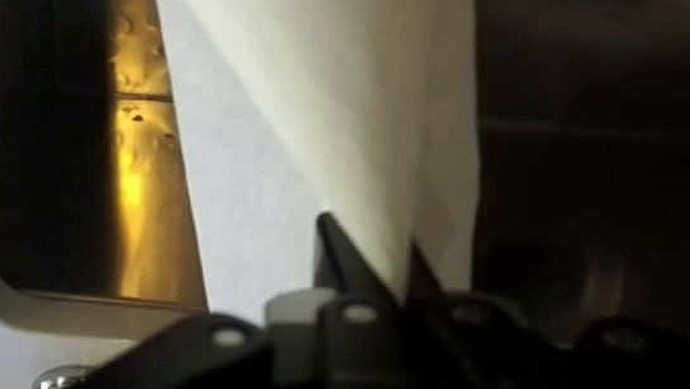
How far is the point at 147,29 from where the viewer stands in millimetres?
460

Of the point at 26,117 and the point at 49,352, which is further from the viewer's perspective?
the point at 26,117

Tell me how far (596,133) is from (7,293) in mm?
315

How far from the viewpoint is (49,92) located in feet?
1.577

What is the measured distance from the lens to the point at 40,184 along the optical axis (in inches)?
16.81

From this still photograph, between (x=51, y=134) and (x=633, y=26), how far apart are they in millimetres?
291

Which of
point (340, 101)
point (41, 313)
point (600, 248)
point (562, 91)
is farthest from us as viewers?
point (600, 248)

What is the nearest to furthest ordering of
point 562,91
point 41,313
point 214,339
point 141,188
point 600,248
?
point 214,339 → point 41,313 → point 141,188 → point 562,91 → point 600,248

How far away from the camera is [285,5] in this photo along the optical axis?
13.3 centimetres

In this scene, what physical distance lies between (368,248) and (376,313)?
18 mm

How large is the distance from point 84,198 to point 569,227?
0.278m

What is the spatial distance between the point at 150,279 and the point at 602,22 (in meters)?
0.251

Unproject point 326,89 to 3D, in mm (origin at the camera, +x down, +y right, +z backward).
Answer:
(-15, -3, -138)

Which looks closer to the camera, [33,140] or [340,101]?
[340,101]

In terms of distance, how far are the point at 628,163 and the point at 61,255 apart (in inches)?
12.04

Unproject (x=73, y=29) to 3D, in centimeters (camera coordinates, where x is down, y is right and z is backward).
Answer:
(-8.4, -13.8, -45.8)

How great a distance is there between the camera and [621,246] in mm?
565

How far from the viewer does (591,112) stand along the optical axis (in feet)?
1.675

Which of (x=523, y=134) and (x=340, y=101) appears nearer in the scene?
(x=340, y=101)

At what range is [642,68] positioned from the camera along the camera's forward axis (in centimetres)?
49.4

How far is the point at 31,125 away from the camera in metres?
0.457

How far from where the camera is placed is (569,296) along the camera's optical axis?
590mm

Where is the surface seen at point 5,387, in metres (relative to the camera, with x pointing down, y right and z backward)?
(0.083, -0.145, -0.384)
